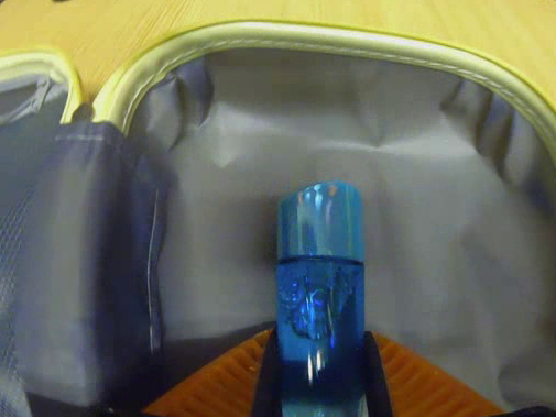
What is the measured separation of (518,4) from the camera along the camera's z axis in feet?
1.033

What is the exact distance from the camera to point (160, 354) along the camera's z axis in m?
0.140

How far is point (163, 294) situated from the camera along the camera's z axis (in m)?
0.162

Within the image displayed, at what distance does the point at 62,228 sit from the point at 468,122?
226 millimetres

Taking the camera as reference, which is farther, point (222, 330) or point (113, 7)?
point (113, 7)

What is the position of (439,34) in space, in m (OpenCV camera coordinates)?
(0.151, -0.190, 0.274)

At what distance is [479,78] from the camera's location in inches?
6.59

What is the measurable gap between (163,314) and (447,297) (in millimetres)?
146

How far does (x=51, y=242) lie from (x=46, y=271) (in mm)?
11

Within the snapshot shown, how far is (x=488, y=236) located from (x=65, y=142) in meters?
0.218

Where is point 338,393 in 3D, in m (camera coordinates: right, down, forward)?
(0.020, 0.081, 0.117)

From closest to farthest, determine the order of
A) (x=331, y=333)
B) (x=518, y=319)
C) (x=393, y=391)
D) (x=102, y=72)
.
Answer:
1. (x=393, y=391)
2. (x=331, y=333)
3. (x=518, y=319)
4. (x=102, y=72)

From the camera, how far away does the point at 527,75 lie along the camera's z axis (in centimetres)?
25.8

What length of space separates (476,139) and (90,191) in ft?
0.701

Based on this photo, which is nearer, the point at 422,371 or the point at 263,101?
the point at 422,371

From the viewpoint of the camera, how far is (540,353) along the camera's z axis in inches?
5.33

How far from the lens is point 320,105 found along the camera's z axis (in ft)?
0.652

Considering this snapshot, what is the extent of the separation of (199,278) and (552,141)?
20.5 cm

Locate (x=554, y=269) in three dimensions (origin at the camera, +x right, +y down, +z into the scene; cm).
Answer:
(14.8, 4.1, 14.6)

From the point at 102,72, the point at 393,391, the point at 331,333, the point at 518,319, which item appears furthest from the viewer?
the point at 102,72

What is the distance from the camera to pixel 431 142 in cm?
20.5

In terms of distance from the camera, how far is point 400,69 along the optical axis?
17.6 cm

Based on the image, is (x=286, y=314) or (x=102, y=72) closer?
(x=286, y=314)
